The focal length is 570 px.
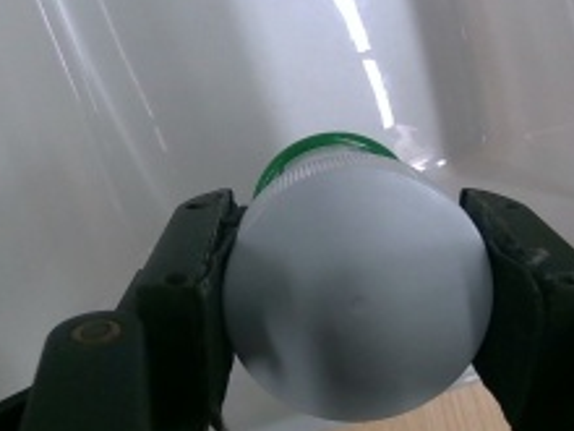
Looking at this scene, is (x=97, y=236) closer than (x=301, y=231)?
No

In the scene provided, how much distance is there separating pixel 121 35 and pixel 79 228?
7.5 cm

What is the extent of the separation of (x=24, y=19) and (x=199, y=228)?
160 millimetres

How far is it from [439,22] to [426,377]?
0.168 meters

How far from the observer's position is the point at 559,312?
0.070 m

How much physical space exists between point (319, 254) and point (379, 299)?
11 millimetres

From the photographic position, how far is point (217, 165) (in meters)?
0.224

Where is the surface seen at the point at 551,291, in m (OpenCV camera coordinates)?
(0.033, 0.009, 0.070)

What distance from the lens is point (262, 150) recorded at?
0.223 metres

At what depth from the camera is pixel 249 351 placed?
0.282 feet

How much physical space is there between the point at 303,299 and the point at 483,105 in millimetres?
168

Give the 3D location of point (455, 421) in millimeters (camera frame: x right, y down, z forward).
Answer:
(77, 94, 257)

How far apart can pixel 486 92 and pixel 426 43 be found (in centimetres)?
3.1

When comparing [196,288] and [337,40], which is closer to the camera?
[196,288]

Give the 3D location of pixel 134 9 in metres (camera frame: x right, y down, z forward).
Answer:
(-0.056, -0.076, 0.208)

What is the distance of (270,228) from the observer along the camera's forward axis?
8.3 centimetres

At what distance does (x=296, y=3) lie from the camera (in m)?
0.210

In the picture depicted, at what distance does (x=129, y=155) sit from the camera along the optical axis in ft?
0.726

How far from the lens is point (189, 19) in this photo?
0.210 metres

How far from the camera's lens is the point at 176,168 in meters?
0.224

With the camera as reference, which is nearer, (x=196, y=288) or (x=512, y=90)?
(x=196, y=288)
